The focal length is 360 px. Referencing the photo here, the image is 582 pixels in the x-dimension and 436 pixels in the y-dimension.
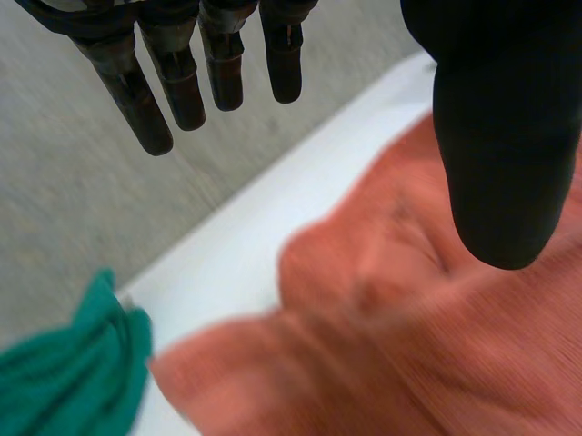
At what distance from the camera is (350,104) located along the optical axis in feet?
2.85

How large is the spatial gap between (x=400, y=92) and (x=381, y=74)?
0.24 m

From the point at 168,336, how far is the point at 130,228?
32.1cm

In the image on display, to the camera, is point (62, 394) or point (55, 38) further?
point (55, 38)

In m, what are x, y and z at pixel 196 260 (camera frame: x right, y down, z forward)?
(-0.156, 0.064, 0.585)

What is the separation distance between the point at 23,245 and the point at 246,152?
44.2 centimetres

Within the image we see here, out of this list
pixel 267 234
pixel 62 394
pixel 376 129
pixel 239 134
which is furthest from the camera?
pixel 239 134

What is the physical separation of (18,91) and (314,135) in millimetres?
552

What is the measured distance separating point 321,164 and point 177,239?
0.33 metres

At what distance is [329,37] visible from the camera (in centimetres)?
83.6

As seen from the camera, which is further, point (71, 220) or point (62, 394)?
point (71, 220)

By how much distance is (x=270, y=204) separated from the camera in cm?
60.6

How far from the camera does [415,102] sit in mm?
624

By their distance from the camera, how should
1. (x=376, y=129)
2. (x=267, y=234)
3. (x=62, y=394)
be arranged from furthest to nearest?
(x=376, y=129) → (x=267, y=234) → (x=62, y=394)

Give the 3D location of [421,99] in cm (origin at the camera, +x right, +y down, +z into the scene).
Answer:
(22.6, -21.2, 61.9)

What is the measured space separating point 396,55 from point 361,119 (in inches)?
13.75

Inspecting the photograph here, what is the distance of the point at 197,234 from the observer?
0.70 meters

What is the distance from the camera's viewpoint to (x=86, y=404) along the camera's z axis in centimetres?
32.9

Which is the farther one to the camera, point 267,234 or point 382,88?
point 382,88

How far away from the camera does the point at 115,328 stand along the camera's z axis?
16.48 inches

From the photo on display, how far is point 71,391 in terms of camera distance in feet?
1.09

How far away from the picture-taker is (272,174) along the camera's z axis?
0.75 m

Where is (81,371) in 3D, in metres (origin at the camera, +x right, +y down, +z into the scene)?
(-0.207, 0.149, 0.348)
